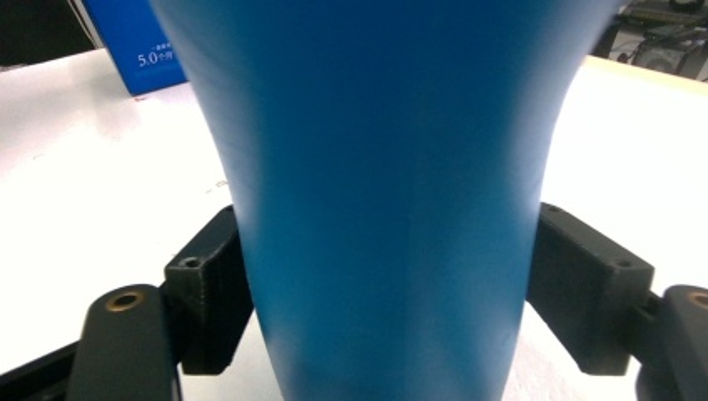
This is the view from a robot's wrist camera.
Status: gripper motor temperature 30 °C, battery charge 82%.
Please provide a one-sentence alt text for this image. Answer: A smooth blue object fills the centre of the view between two black gripper fingers, above a white surface.
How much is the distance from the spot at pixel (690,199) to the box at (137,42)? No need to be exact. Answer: ~430 millimetres
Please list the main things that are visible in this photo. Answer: Smooth blue object, blue box, black gripper fingers, white surface
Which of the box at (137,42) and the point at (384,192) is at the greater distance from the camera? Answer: the box
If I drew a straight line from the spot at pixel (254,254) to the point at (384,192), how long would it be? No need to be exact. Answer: ~25 millimetres
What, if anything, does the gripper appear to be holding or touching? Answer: A smooth, tapering blue object is positioned between the gripper's fingers and appears to be held by them.
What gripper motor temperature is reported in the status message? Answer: 30 °C
